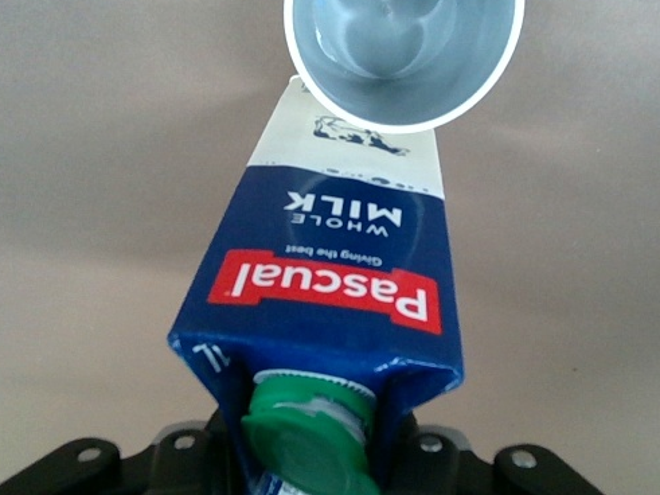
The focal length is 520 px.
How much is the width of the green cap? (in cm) 2.8 cm.
